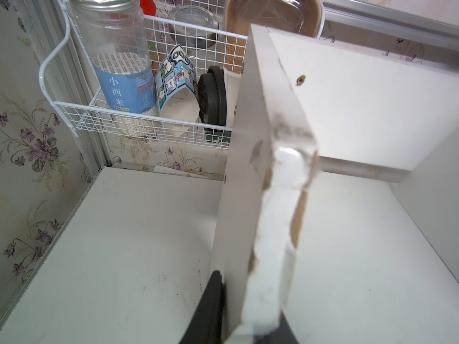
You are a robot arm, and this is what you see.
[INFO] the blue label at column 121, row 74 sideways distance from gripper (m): 0.13 to the left
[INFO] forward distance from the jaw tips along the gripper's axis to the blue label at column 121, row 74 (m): 0.17
